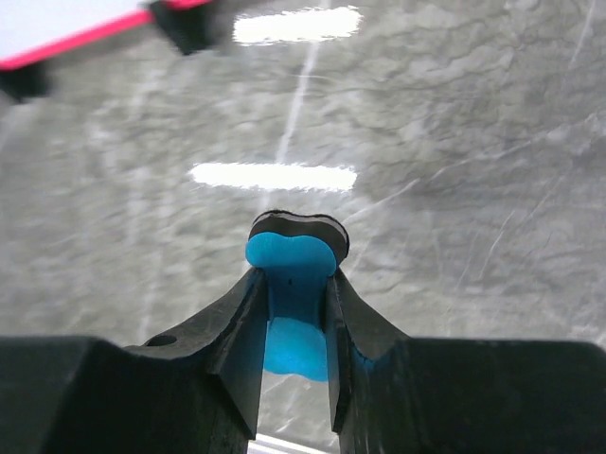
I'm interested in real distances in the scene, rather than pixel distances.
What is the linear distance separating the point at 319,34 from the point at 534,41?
0.107 meters

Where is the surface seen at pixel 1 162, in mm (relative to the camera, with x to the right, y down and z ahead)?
(-272, -55, 324)

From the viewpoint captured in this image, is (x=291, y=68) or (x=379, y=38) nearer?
(x=379, y=38)

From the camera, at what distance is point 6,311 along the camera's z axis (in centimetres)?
42.9

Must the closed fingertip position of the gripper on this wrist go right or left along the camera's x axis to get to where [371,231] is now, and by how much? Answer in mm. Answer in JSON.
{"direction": "right", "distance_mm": 45}

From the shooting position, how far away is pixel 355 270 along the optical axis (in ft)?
0.850

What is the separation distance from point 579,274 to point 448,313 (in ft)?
0.261

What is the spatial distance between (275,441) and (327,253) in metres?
0.324

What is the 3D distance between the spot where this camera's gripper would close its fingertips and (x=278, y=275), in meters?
0.018

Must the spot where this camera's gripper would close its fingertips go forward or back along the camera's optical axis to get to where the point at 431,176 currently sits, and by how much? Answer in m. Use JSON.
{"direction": "forward", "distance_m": 0.068}

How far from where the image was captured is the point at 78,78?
263 millimetres

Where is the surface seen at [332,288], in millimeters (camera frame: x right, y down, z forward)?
(7, 20, 114)

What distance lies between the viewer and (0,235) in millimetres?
370

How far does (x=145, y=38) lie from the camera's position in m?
0.235

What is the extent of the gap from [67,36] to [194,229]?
14.5 centimetres

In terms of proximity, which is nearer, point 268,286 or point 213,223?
point 268,286

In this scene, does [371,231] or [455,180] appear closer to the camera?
[455,180]

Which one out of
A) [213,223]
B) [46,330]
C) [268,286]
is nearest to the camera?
[268,286]

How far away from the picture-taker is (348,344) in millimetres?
73

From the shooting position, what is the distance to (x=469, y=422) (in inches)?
1.17

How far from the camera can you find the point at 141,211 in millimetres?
297

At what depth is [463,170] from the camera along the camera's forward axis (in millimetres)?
210

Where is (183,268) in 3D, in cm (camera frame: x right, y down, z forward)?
(-10.6, 3.6, 30.9)

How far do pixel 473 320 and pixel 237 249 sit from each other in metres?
0.175

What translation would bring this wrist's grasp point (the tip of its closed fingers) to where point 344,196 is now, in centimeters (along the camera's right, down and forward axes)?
(2.7, -3.7, 8.9)

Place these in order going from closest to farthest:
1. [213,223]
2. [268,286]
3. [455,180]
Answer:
[268,286] → [455,180] → [213,223]

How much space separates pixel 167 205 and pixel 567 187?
0.264 m
